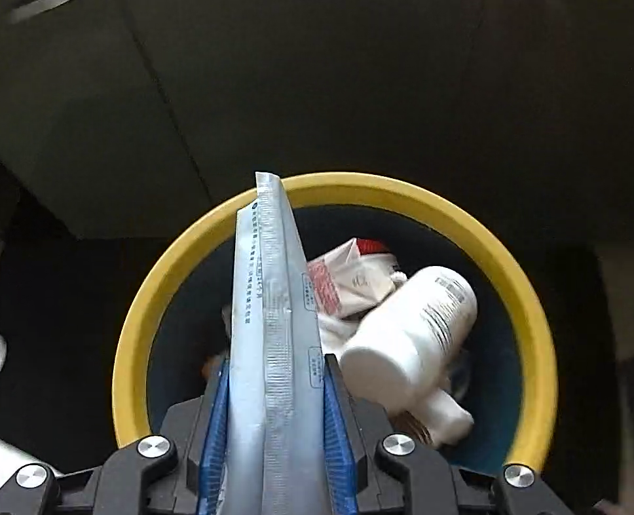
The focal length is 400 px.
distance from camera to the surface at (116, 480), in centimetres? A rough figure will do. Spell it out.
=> Six centimetres.
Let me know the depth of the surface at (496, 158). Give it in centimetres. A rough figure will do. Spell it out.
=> Sixty-two centimetres.
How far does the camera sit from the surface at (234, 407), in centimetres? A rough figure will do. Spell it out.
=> Ten centimetres.
